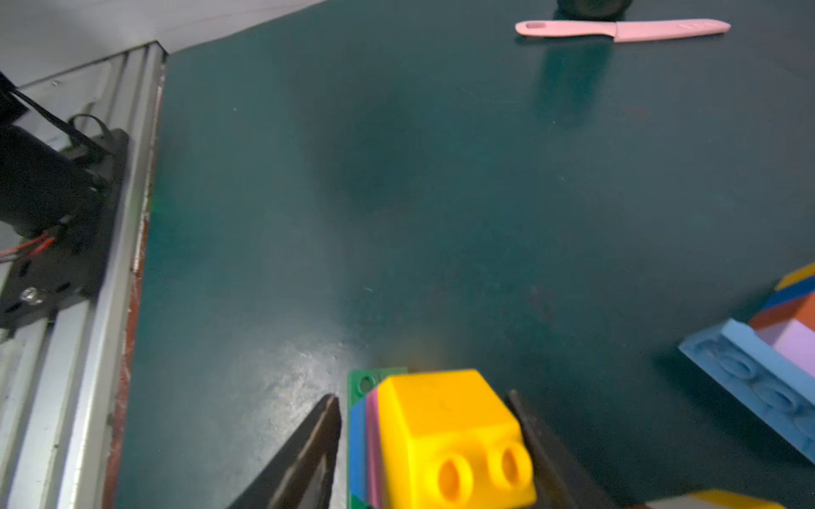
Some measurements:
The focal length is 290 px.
Moving forward 600 millimetres along where it's aimed, does the hand stay short of the smooth pink knife at x=621, y=28? Return JSON.
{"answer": false}
Which one, up or down in the camera frame, makes the tool point straight at the smooth pink knife at x=621, y=28? Return JSON.
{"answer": "up"}
How should I move, left or right, to get my gripper in line with the smooth pink knife at x=621, y=28? Return JSON.
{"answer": "right"}
